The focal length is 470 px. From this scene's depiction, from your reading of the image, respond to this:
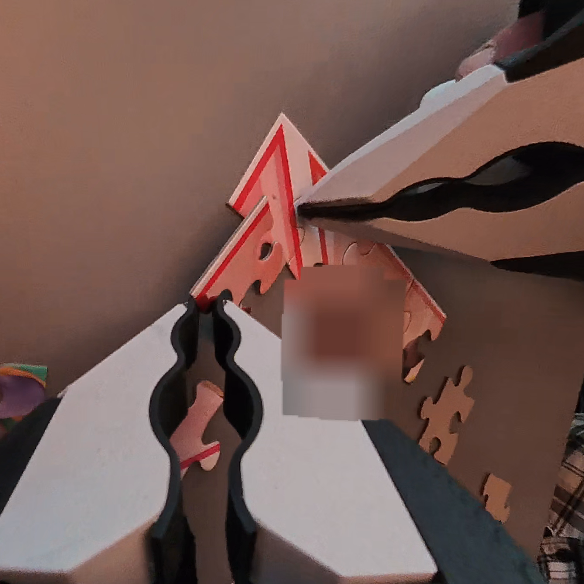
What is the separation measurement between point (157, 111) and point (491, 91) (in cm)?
9.1

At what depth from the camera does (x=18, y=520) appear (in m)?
0.060

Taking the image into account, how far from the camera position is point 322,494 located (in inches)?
2.87

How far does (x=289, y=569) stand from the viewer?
63mm

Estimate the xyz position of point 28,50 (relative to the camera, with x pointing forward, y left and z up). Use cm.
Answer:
(11.6, 6.7, 5.9)

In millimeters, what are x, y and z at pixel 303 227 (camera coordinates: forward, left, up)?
(182, -1, 22)

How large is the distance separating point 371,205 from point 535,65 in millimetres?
51

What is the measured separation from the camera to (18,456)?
71 mm

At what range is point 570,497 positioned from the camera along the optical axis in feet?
1.580

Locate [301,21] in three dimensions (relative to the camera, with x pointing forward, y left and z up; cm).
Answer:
(17.4, 0.0, 8.7)

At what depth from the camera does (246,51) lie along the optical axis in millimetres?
160

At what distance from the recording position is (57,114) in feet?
0.397

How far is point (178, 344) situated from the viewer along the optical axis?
112 mm

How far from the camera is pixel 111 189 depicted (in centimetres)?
13.2
